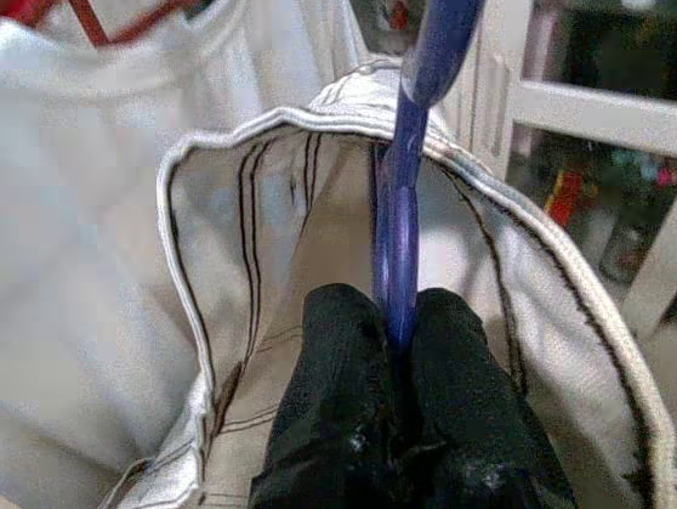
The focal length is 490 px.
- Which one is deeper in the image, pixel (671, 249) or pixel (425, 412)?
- pixel (671, 249)
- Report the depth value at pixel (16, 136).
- 201 millimeters
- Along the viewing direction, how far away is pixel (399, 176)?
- 84 millimeters
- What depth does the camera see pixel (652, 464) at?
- 72 millimeters
